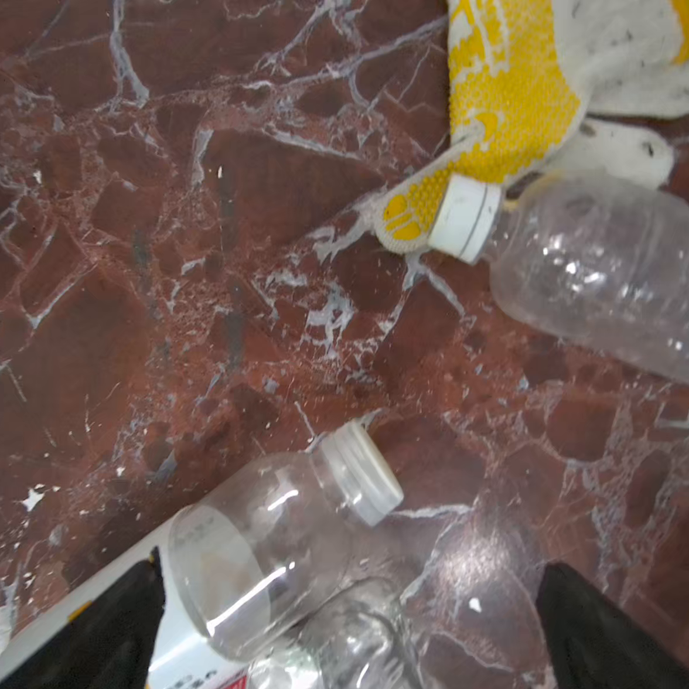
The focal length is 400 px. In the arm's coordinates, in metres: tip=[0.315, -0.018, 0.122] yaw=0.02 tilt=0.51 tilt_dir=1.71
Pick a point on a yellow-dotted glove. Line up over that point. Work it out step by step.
Yellow-dotted glove: pixel (549, 62)
Going straight down, the gripper lands at: (351, 496)
Gap right in the picture ≈ 0.094 m
Gap up in the picture ≈ 0.184 m
Picture right, in the arm's axes = (cos(yaw), sin(yaw)) = (cos(0.02), sin(0.02)) = (1.000, 0.020)
Picture up, in the arm's axes = (-sin(yaw), cos(yaw)) = (-0.020, 1.000)
Move = gap right · picture right + gap up · picture up = 0.094 · (1.000, 0.020) + 0.184 · (-0.020, 1.000) = (0.090, 0.186) m
New position = tip + move = (0.315, -0.018) + (0.090, 0.186) = (0.405, 0.168) m
Length of the move = √(0.090² + 0.186²) = 0.207 m
Lined up already (within 0.02 m)? 0.207 ≥ 0.02, so no
